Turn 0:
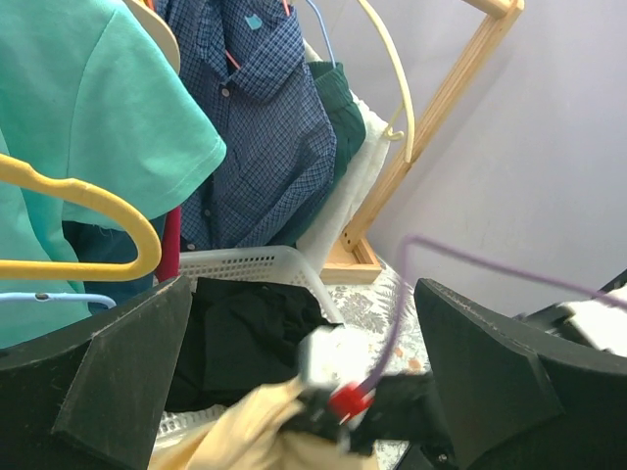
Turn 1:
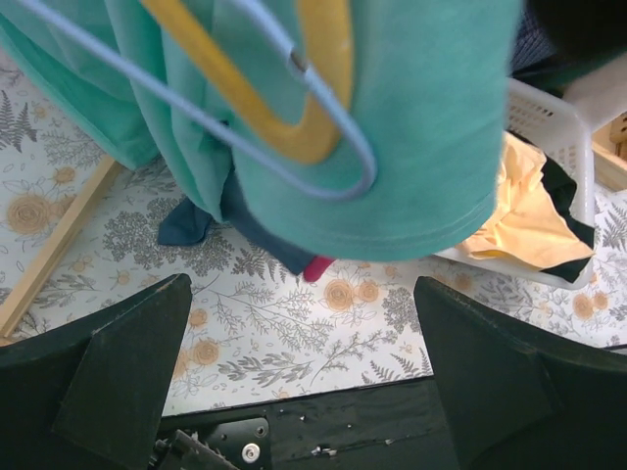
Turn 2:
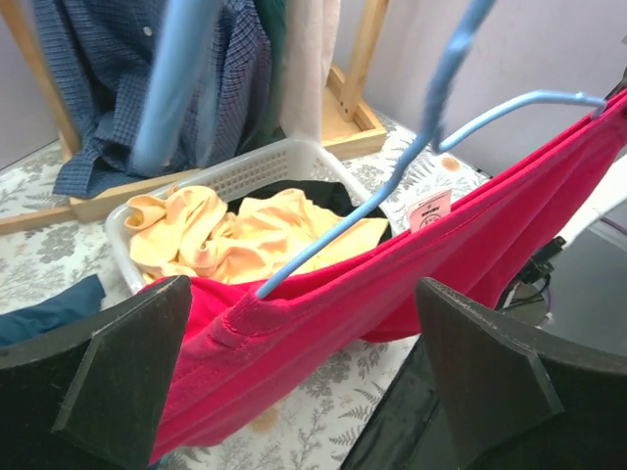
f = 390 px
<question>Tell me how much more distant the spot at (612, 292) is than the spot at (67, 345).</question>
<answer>59.5 cm.</answer>
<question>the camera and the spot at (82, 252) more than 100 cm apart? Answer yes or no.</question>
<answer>No.</answer>
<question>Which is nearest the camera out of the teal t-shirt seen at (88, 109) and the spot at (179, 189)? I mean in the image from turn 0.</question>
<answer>The teal t-shirt seen at (88, 109).</answer>
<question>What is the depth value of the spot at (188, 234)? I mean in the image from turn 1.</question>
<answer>44.8 cm.</answer>
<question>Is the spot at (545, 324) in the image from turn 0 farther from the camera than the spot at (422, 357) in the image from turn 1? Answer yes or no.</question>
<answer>No.</answer>
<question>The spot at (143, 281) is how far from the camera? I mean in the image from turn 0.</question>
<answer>44.3 cm.</answer>
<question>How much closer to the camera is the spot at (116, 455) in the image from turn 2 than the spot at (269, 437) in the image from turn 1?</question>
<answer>33.9 cm.</answer>
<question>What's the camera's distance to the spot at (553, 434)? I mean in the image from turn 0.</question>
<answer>6.7 cm.</answer>
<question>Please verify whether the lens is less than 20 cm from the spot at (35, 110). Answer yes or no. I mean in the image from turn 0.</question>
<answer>No.</answer>
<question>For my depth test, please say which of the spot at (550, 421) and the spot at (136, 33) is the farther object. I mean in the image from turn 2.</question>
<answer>The spot at (136, 33).</answer>
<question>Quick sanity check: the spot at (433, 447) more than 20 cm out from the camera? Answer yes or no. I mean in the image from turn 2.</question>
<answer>Yes.</answer>
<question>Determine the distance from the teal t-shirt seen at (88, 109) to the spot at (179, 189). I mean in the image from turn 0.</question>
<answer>9.1 cm.</answer>
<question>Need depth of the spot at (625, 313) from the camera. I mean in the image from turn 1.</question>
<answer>61.6 cm.</answer>
